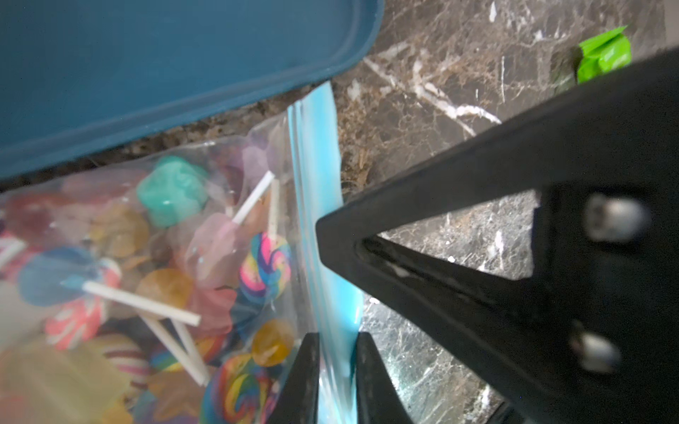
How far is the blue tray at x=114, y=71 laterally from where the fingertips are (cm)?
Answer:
left by 7.3 cm
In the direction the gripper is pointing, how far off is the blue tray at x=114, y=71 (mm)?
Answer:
approx. 27 mm
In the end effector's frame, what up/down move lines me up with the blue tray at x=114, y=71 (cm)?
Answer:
up by 9.2 cm
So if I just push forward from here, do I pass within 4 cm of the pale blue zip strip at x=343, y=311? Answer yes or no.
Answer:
yes
